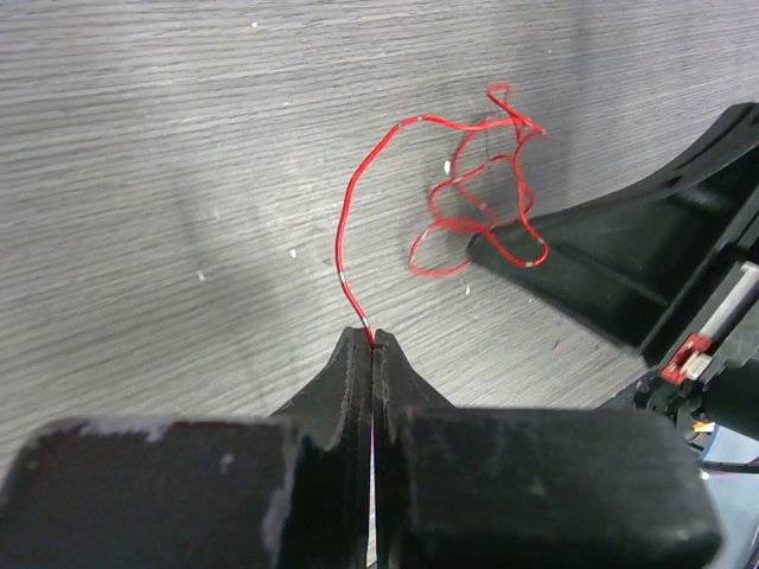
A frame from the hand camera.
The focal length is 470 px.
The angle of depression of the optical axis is 55°.
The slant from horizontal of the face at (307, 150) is 0°.
